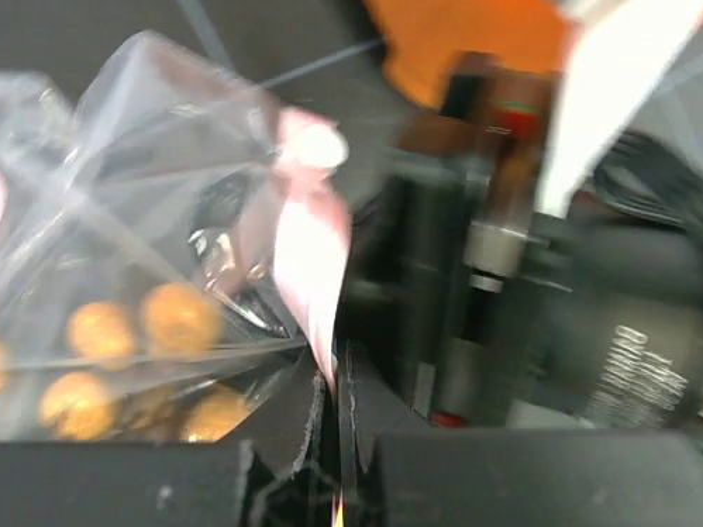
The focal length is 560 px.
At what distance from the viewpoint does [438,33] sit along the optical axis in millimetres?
272

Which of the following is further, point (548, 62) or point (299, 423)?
point (548, 62)

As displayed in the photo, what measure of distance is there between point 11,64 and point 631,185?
254mm

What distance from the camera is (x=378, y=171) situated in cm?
31.3

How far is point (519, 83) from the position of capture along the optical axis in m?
0.118

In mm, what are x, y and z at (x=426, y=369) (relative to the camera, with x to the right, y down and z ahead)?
(17, 24, 125)

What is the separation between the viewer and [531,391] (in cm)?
12.7

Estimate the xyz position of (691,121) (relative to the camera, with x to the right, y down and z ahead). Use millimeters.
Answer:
(268, -112, 438)

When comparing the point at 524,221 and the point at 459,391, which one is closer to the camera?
the point at 524,221

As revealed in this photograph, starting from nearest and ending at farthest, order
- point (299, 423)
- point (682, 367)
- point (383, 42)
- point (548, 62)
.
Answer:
point (299, 423)
point (682, 367)
point (548, 62)
point (383, 42)

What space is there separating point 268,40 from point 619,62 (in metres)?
0.240

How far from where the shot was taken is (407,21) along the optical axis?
0.281 m

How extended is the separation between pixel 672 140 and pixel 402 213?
1.339 ft

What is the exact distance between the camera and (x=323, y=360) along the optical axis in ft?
0.385

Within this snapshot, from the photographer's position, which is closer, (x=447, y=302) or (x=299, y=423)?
(x=299, y=423)

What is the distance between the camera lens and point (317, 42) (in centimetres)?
30.9

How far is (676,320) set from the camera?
0.362 ft

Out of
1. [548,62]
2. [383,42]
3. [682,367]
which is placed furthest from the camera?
[383,42]

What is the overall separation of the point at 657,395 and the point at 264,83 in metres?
0.242

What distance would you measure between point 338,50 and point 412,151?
23.7 cm

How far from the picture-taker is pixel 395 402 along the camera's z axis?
0.327 ft

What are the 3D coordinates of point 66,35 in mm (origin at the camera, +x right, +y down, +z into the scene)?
(-131, -104, 255)

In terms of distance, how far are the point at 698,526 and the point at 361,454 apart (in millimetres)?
49
